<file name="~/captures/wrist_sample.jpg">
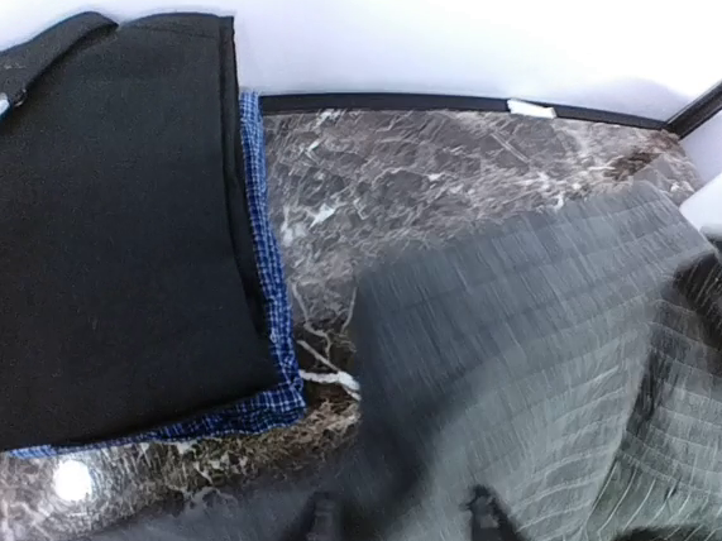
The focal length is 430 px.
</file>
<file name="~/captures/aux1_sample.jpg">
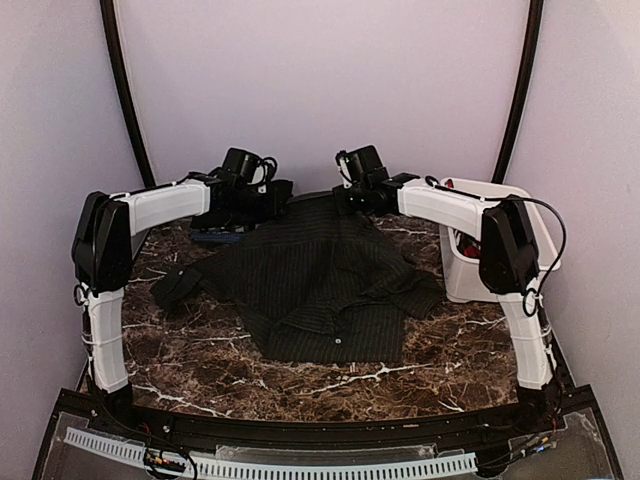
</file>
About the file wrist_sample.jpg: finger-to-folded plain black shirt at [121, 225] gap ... 13.8 centimeters
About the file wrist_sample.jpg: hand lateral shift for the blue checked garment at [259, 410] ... 6.6 centimeters to the left
